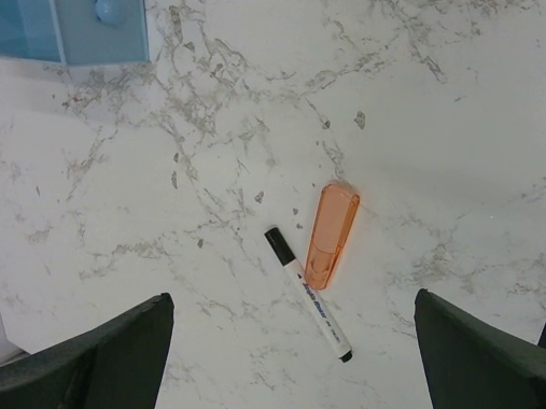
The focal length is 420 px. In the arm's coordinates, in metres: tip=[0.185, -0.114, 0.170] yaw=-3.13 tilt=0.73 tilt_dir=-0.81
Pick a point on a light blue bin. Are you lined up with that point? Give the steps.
Light blue bin: at (59, 24)
Where the gripper would land, going straight down: (421, 198)
Gap right in the image ≈ -0.228 m
Gap up in the image ≈ 0.111 m
Image right, in the arm's axes = (cos(yaw), sin(yaw)) = (cos(-3.13), sin(-3.13)) = (-1.000, -0.012)
Image up, in the arm's axes = (-sin(yaw), cos(yaw)) = (0.012, -1.000)
Move = gap right · image right + gap up · image up = -0.228 · (-1.000, -0.012) + 0.111 · (0.012, -1.000) = (0.229, -0.108) m
Goal = tip + move = (0.185, -0.114) + (0.229, -0.108) = (0.414, -0.222) m
Length of the move = √(0.229² + (-0.108)²) = 0.253 m
Lined up (within 0.02 m)? 0.253 ≥ 0.02, so no
